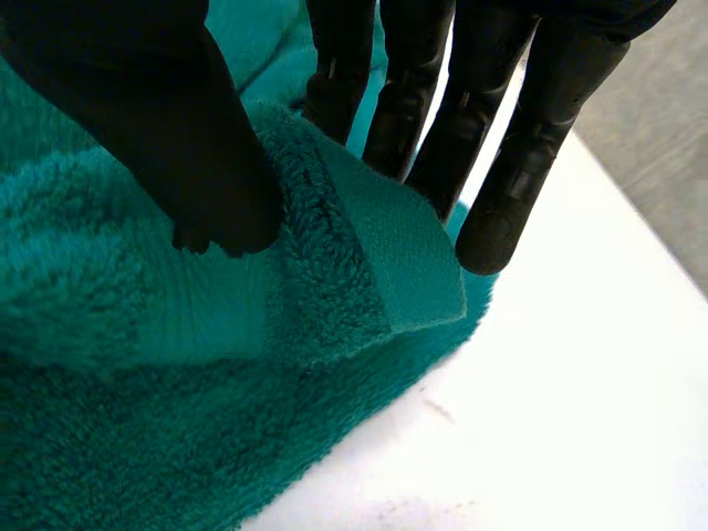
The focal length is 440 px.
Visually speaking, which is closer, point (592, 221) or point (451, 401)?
point (451, 401)

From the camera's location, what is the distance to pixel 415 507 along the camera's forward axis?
0.554 feet

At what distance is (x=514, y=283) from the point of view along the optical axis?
301 millimetres

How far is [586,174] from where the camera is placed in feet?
1.834

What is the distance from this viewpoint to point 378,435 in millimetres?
179

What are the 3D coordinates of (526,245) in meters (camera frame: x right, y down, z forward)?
(0.139, -0.013, 0.343)

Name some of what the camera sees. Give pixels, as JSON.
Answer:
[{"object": "towel", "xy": [365, 254]}]

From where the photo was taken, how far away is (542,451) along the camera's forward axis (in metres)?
0.221

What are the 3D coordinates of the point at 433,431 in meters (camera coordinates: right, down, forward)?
(0.037, 0.076, 0.194)

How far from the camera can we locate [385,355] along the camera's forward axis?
19.7cm

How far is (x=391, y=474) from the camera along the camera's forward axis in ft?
0.563

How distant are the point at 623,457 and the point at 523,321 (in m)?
0.094

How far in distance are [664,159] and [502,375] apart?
51.1cm

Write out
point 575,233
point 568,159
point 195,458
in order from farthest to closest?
point 568,159 > point 575,233 > point 195,458

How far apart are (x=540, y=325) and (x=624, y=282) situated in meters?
0.181

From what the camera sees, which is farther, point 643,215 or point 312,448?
point 643,215

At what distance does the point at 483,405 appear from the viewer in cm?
21.9

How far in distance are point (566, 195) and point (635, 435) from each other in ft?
0.883
